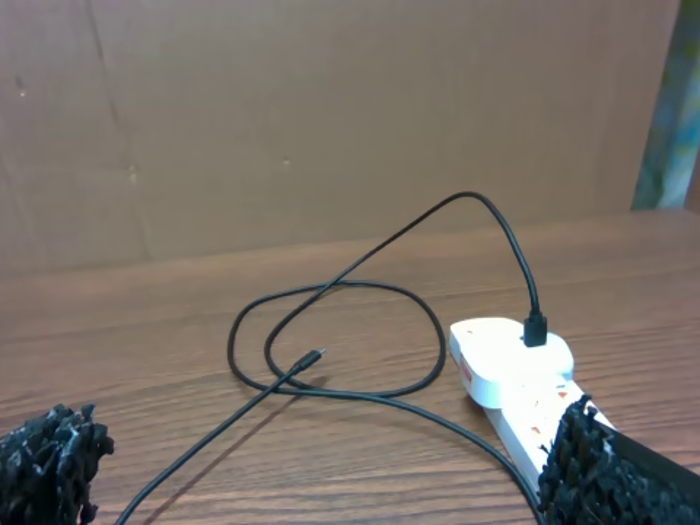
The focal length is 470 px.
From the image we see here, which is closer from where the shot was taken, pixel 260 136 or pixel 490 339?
pixel 490 339

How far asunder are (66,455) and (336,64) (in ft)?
1.754

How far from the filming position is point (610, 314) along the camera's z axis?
1.468 ft

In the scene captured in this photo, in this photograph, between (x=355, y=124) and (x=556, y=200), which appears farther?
(x=556, y=200)

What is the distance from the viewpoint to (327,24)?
52.6cm

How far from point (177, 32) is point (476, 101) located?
35.6cm

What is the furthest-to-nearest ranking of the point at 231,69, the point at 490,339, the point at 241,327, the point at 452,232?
1. the point at 452,232
2. the point at 231,69
3. the point at 241,327
4. the point at 490,339

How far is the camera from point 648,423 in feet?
1.071

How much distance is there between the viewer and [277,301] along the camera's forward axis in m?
0.502

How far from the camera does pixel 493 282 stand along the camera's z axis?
51.2 centimetres

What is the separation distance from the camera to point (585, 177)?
641 millimetres

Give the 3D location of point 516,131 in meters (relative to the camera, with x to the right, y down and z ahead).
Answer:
(0.209, -0.164, 0.603)

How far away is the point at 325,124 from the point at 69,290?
368mm

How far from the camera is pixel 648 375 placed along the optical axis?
369mm

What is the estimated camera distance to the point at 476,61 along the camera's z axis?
1.844 ft

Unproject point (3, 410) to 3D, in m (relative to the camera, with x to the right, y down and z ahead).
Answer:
(-0.281, 0.120, 0.367)

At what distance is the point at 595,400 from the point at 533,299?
0.102m

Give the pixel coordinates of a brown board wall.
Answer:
(299, 118)
